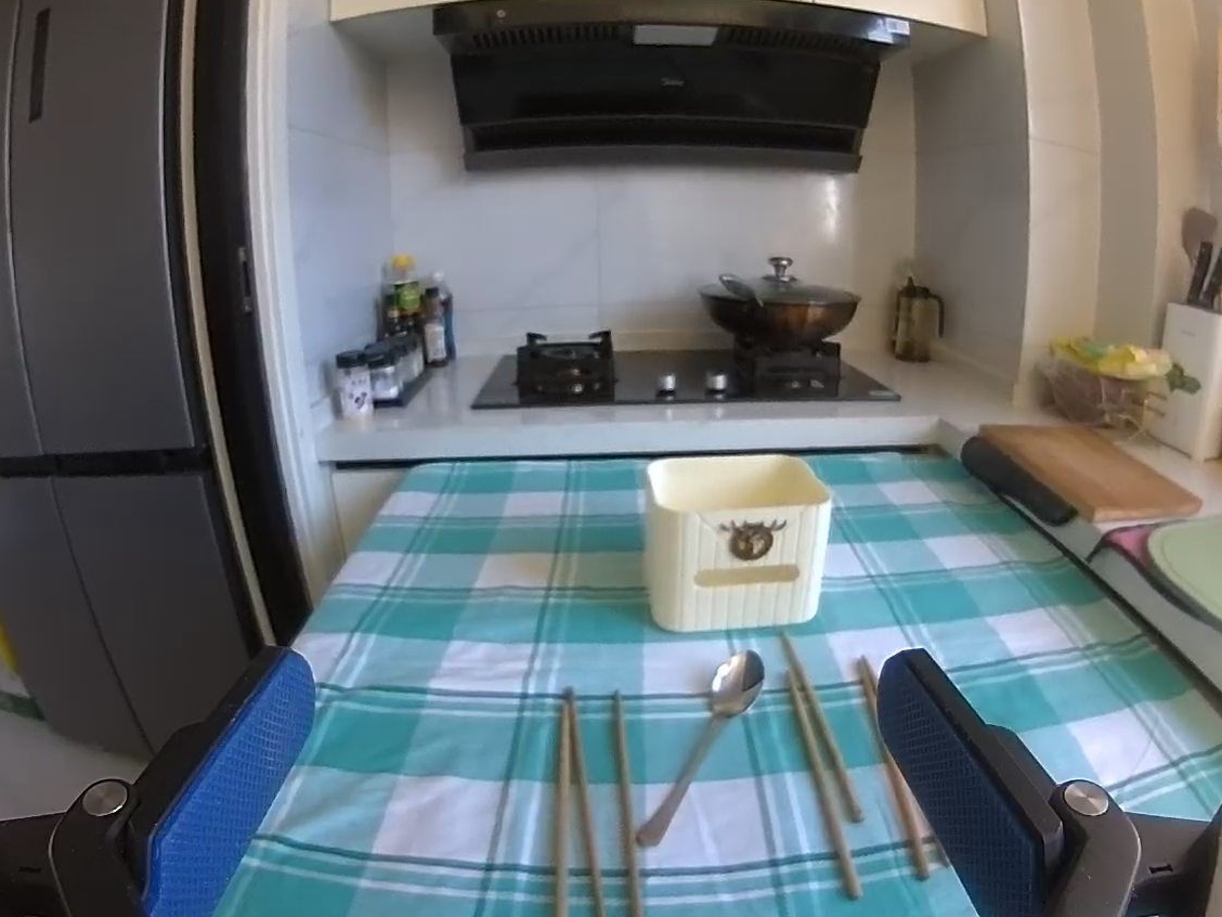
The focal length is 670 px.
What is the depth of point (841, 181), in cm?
142.4
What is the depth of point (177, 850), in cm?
6.2
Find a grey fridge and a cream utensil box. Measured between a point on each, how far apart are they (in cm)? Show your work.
Grey fridge: pixel (54, 282), depth: about 86.5 cm
Cream utensil box: pixel (735, 526), depth: about 56.1 cm
Gap across the image: about 113.6 cm
Depth gap = 86.5 - 56.1 = 30.4 cm
Total distance = sqrt(gap across the image^2 + depth gap^2) = sqrt(113.6^2 + 30.4^2) = 117.6 cm
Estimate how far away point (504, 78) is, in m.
1.171
